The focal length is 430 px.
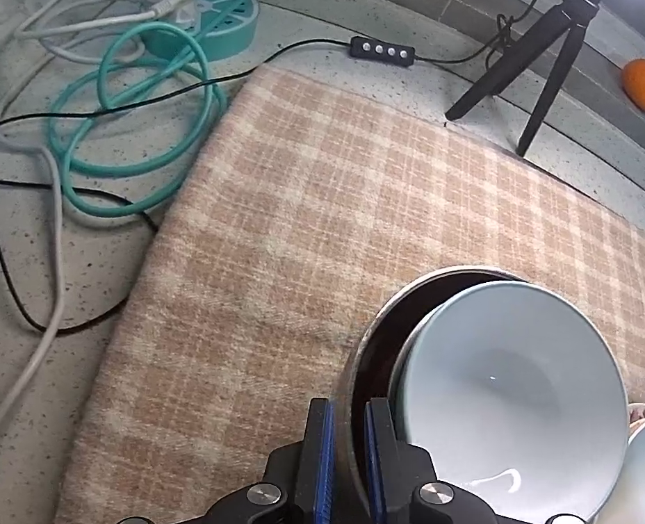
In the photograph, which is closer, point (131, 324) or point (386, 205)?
point (131, 324)

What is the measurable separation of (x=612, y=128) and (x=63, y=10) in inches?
23.81

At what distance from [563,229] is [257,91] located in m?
0.276

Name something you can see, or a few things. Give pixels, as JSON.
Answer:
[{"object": "dark metal bowl", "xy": [377, 331]}]

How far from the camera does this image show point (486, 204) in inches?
12.26

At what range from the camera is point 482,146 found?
0.346 metres

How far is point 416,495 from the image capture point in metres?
0.073

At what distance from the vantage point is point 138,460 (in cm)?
17.9

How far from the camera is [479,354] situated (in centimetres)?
15.8

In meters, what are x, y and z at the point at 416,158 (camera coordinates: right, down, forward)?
(0.071, -0.080, 0.314)

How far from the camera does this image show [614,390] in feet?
0.499

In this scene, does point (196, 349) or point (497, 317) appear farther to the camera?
point (196, 349)

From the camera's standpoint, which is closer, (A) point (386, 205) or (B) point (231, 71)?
(A) point (386, 205)

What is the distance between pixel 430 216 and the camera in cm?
28.8

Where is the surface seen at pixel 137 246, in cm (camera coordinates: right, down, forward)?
(-11.9, -1.2, 25.8)

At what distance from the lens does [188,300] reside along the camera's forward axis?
219 millimetres

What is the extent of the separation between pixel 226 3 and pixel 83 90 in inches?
6.24

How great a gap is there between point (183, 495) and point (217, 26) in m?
0.360
